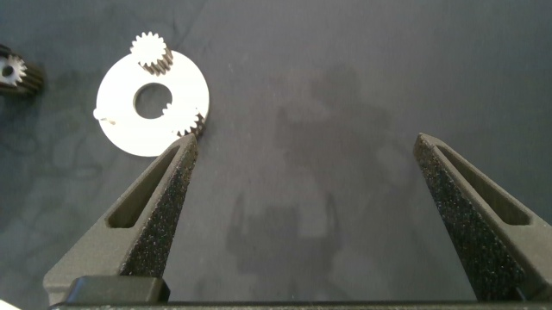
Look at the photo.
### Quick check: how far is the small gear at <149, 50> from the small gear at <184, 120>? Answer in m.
~0.090 meters

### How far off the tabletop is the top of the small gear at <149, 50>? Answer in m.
~0.034 meters

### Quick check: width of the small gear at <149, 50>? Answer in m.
~0.039 meters

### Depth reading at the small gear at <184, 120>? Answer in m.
~0.335 meters

